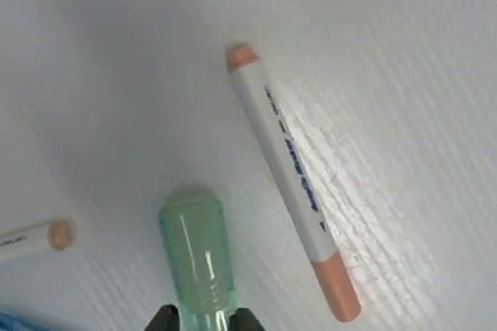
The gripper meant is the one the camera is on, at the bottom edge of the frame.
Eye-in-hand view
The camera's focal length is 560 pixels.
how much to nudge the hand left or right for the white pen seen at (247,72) It comes to 1.7 centimeters to the right.
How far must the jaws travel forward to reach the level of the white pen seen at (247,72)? Something like 11.3 centimeters.
